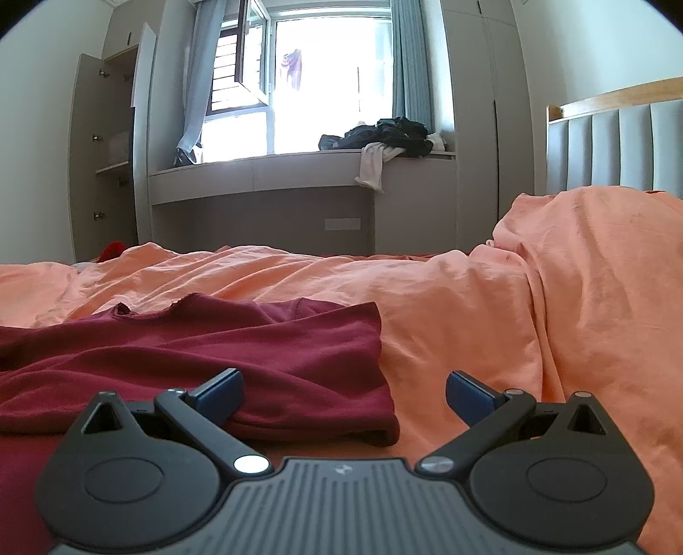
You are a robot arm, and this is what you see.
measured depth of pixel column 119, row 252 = 1.06 meters.
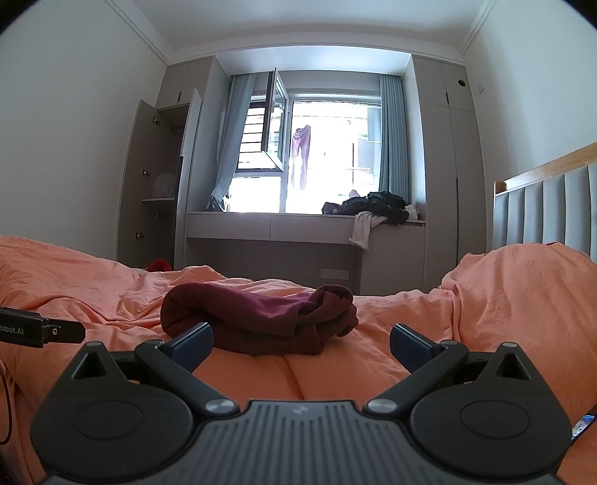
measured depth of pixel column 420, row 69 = 1.81 meters.
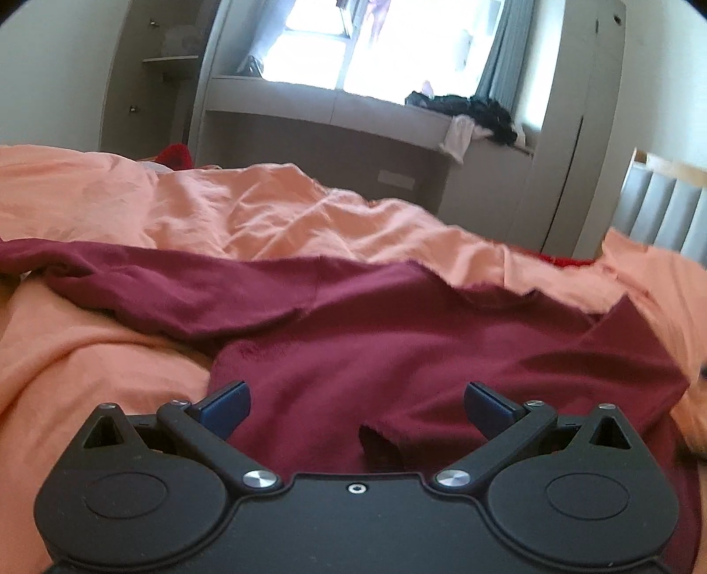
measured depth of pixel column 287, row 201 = 0.54 meters.
